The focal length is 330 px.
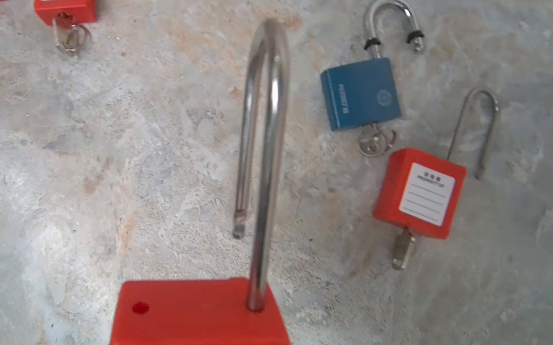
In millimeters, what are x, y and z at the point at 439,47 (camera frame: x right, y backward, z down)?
(109, -275, -83)

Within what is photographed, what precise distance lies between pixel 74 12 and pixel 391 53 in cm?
22.7

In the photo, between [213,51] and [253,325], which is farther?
[213,51]

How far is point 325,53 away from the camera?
0.26 meters

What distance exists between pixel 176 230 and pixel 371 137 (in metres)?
0.15

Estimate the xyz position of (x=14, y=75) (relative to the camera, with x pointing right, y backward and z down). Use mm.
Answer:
(-193, -206, -69)

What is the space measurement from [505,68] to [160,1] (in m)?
0.25

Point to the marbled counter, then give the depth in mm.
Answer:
[89,164], 214 mm

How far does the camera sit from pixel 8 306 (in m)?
0.20

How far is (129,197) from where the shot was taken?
21.9 cm

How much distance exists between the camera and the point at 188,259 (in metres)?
0.23

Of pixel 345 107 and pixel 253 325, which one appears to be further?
pixel 345 107

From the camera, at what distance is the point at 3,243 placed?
197mm

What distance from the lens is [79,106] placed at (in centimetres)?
21.5

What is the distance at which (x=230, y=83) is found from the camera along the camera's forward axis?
241 mm

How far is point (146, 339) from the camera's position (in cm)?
6.1

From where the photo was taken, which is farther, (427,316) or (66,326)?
(427,316)

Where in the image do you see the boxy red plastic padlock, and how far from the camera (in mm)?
(198,332), 66 mm

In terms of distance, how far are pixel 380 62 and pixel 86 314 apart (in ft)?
0.85
